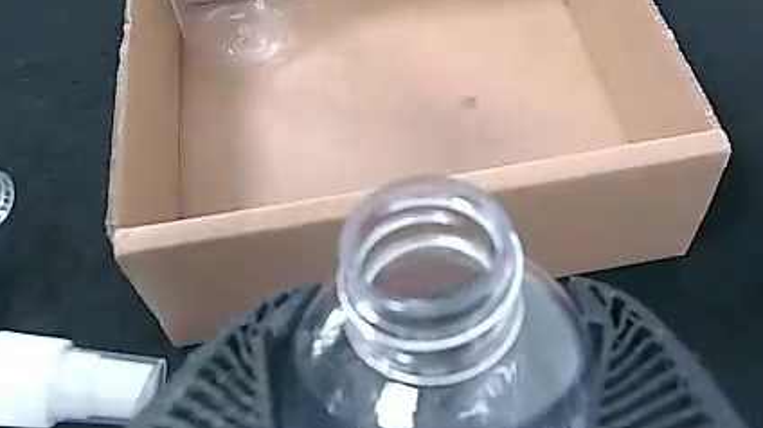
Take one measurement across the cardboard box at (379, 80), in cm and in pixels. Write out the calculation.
Actual size ≈ 14.7 cm
Endpoints: (114, 128), (668, 30)
Apparent size = √((668 − 114)² + (128 − 30)²) = 563 px
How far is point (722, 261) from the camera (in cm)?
23.7
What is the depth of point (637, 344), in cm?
10.6
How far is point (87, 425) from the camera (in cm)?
21.0
